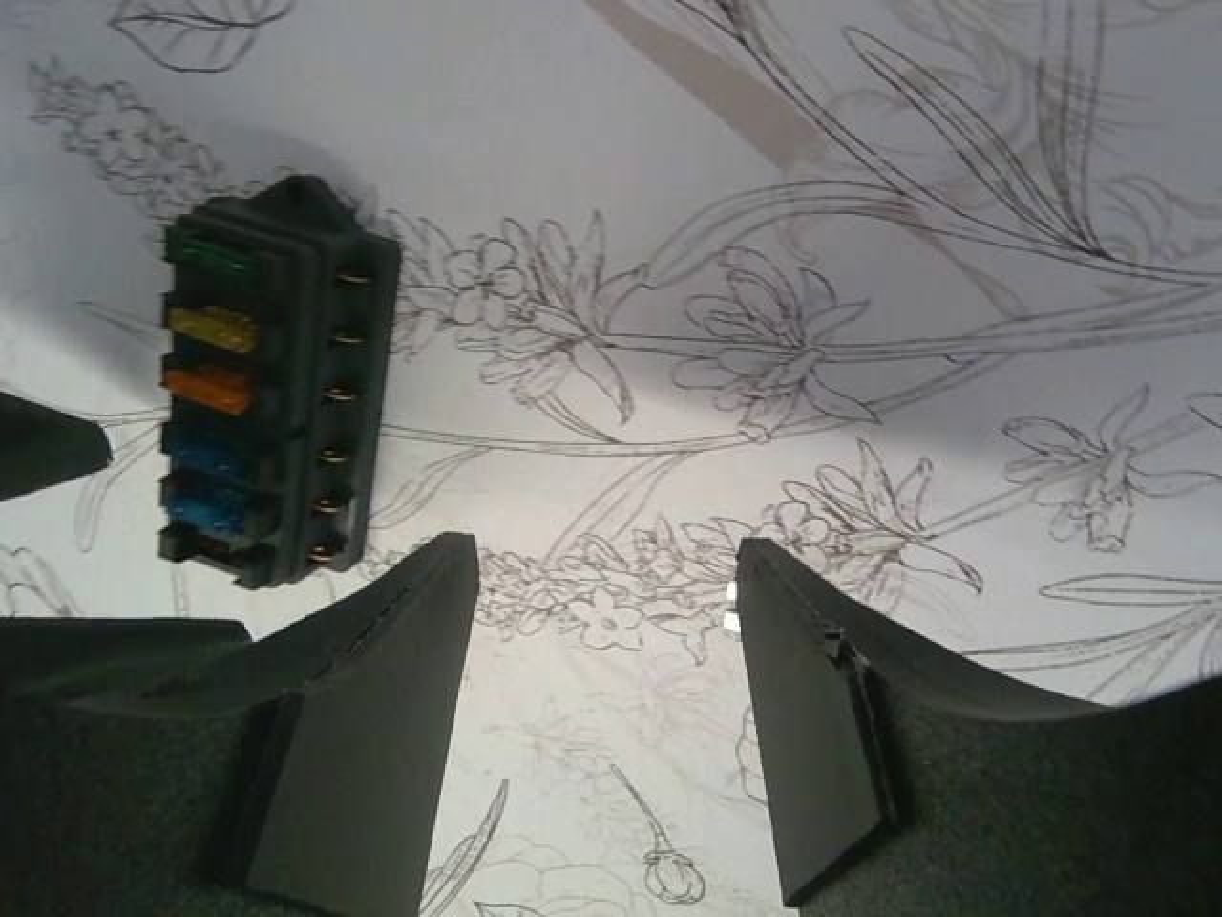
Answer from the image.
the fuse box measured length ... 0.102 meters.
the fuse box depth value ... 0.167 meters.
